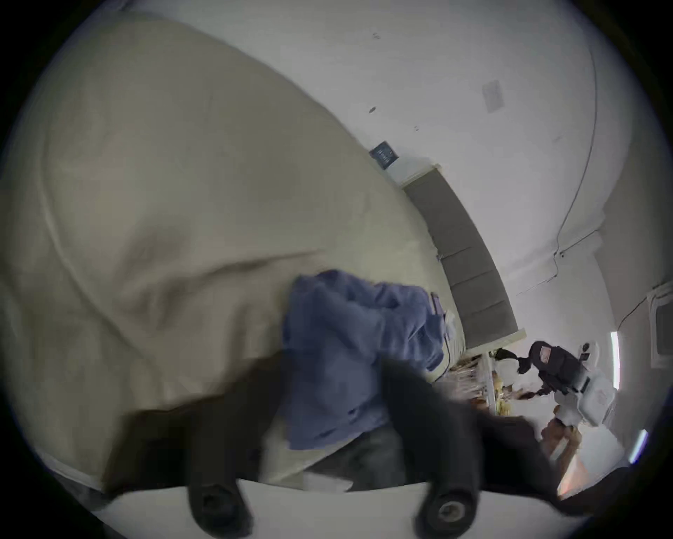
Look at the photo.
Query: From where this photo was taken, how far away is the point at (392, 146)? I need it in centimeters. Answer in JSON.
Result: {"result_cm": 107.4}
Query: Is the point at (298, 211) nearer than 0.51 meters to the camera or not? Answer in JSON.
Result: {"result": true}
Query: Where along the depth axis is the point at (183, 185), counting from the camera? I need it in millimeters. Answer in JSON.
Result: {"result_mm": 128}
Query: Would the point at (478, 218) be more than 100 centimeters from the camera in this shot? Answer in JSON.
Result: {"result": true}
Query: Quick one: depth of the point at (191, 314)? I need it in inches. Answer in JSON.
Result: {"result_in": 4.2}
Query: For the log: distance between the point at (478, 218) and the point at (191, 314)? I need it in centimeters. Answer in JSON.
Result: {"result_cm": 230.0}
